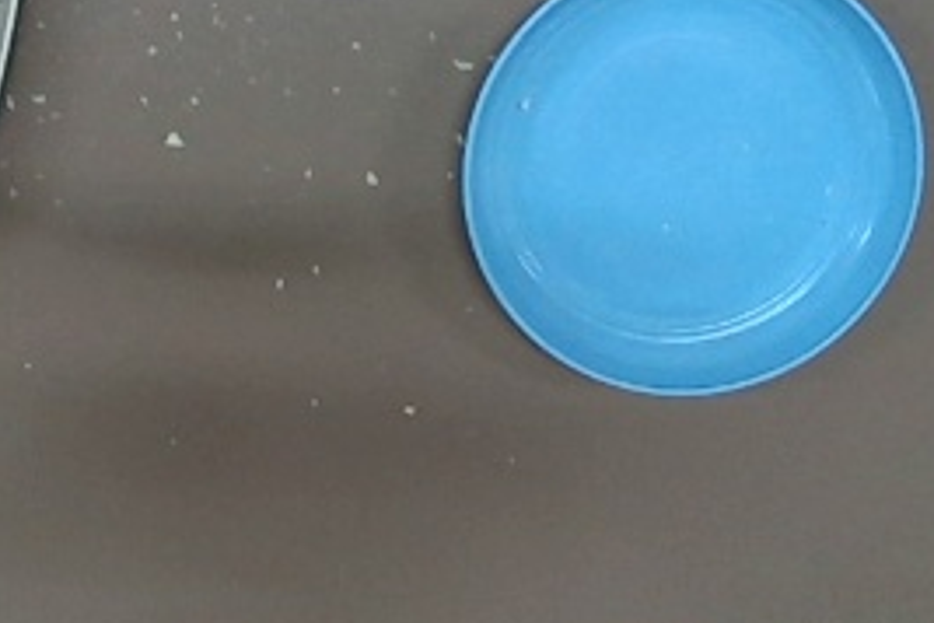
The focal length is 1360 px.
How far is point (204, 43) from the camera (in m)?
0.593
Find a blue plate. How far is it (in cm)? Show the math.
Location: (694, 145)
Endpoints: (467, 169), (921, 169)
Size in pixels = 921 - 467 = 454 px
Physical size ≈ 19.7 cm
Distance from the camera = focal length · physical size / size in pixels = 1360 · 19.7 / 454 = 59.0 cm
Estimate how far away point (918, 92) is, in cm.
59.8
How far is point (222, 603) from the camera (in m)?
0.644
